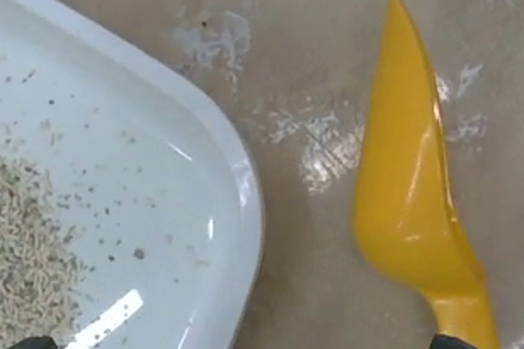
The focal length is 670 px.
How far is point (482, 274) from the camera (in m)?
0.269
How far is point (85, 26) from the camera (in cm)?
24.1
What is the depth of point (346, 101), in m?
0.303
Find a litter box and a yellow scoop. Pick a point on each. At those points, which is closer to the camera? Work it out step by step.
Litter box: pixel (167, 218), depth: about 32.0 cm
Yellow scoop: pixel (409, 232), depth: about 24.6 cm
Compare the depths: 24.6 < 32.0
Answer: yellow scoop
